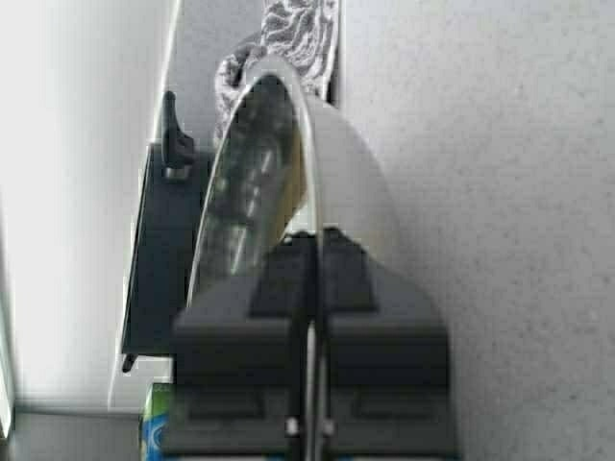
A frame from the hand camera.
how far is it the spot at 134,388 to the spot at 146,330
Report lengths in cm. 82.5 cm
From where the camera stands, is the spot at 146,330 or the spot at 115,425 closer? The spot at 146,330
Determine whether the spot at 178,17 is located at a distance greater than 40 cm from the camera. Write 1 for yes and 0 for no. 1
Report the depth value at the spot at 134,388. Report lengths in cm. 127.4 cm
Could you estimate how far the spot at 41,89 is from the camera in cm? 59.5 cm
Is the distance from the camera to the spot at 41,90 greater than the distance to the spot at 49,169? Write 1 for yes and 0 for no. 0
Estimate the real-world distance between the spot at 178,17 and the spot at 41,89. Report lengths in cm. 16.5 cm
